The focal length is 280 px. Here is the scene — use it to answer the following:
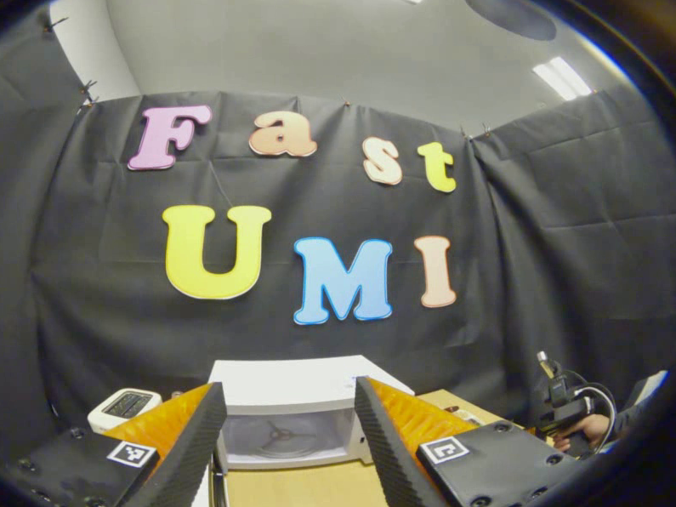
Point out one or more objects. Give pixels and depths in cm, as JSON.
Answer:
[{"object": "turntable", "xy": [280, 439], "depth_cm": 53.5}, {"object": "white toaster", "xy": [122, 406], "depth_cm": 38.0}, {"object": "microwave", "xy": [298, 381], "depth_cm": 55.1}]

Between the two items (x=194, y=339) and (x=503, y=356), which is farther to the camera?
(x=503, y=356)

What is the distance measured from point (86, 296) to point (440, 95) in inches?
118.53

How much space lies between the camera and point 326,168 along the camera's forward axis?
3.372 ft

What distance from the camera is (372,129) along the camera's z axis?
1185 mm

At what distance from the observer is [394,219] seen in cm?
108.4

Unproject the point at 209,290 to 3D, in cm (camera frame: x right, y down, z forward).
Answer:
(-38.3, 12.7, 74.4)

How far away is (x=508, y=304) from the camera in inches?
41.86

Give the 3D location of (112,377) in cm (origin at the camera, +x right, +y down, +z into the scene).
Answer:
(-67.7, 44.2, 53.8)

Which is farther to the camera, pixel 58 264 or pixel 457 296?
pixel 457 296

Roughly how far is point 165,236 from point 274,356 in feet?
1.846

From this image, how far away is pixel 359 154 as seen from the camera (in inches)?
43.65

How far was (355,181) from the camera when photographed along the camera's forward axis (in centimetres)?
106.0

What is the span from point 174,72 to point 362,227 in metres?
2.428

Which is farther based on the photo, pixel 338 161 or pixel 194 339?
pixel 338 161

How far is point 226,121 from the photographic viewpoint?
3.022 ft

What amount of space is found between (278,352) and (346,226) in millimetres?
555

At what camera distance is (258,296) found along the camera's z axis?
819mm
